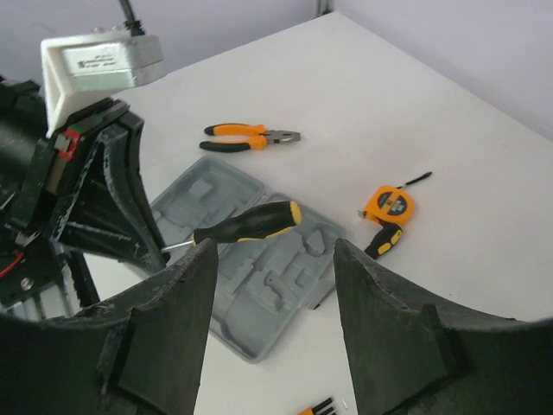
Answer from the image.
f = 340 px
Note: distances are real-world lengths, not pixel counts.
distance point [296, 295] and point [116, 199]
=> 24.4 centimetres
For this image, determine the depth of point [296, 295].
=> 40.2 centimetres
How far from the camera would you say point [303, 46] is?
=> 73.0 centimetres
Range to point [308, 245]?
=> 43.8 centimetres
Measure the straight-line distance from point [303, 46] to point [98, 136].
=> 63.0 centimetres
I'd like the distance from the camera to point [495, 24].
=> 54.5 centimetres
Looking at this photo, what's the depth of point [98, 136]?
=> 20.3 centimetres
